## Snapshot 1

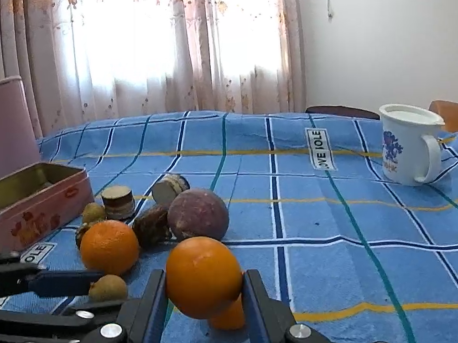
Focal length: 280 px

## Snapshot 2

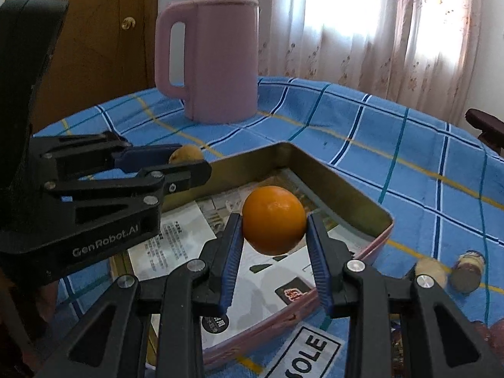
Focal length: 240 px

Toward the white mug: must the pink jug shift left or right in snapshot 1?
right
